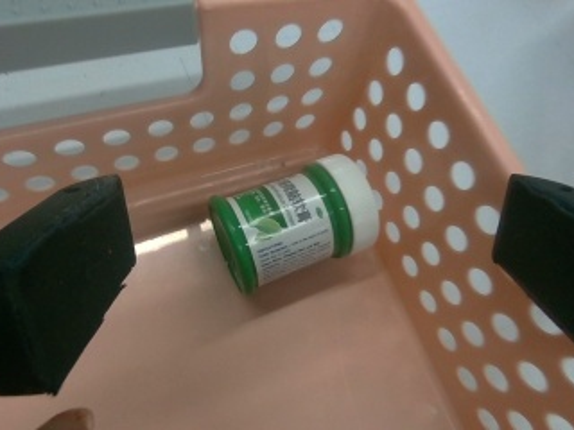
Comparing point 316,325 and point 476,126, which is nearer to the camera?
point 476,126

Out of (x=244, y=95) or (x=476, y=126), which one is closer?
(x=476, y=126)

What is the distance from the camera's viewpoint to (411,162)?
13.5 centimetres

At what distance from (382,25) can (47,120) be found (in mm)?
112

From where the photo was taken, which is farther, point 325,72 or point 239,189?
point 239,189

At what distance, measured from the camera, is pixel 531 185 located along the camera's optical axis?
3.14 inches

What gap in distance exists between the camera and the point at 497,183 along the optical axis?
0.347ft

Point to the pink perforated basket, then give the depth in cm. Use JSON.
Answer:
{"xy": [442, 269], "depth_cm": 13.6}

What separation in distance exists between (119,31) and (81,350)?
8.1 cm

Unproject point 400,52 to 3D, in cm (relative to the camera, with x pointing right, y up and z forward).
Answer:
(3.7, 5.3, 12.6)

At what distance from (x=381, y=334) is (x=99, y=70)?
0.601 ft

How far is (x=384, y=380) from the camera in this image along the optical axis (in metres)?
0.15

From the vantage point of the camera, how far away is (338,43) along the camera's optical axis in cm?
13.5

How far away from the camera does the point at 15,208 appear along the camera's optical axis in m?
0.14

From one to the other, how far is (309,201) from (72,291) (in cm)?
8.5

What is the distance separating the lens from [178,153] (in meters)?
0.16

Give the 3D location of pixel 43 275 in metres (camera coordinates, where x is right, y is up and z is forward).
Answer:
(-0.038, -0.009, 0.061)

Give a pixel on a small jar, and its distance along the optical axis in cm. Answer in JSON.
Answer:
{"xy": [295, 230], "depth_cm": 13.5}

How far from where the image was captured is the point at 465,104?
11.0 centimetres
